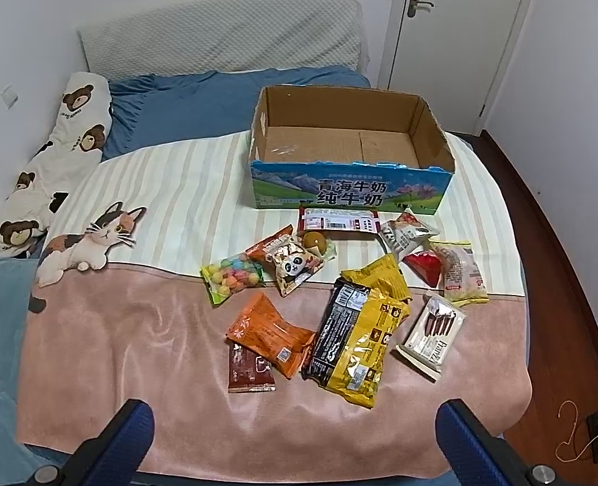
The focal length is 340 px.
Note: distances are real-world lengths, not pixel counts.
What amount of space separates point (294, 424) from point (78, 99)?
5.148 feet

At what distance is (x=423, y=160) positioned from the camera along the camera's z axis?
72.5 cm

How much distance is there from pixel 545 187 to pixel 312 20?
1.656m

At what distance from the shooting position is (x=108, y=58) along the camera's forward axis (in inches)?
57.47

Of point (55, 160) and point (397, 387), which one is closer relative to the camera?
point (397, 387)

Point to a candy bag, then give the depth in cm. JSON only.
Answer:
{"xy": [231, 277], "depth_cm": 57.3}

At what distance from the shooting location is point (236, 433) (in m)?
0.446

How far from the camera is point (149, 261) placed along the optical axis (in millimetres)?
568

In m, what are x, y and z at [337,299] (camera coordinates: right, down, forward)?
(0.063, 0.092, 0.554)

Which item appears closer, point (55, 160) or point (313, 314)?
point (313, 314)

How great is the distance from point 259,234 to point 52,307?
42.0cm

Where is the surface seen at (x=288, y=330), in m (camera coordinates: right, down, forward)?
(-0.017, 0.136, 0.522)

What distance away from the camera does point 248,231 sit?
630mm

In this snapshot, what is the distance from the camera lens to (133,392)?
448mm

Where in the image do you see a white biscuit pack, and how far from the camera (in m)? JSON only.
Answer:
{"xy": [434, 337], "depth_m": 0.517}

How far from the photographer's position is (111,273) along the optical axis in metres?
0.543

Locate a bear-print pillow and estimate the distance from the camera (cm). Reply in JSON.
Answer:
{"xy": [58, 156], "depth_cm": 108.2}

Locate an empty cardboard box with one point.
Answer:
[350,162]

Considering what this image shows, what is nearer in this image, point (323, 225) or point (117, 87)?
point (323, 225)

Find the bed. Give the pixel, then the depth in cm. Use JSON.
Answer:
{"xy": [97, 345], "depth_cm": 48.0}

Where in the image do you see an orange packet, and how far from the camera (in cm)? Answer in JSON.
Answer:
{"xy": [269, 334], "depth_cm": 51.3}

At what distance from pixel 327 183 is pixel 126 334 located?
428 millimetres

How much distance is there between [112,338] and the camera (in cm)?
49.2
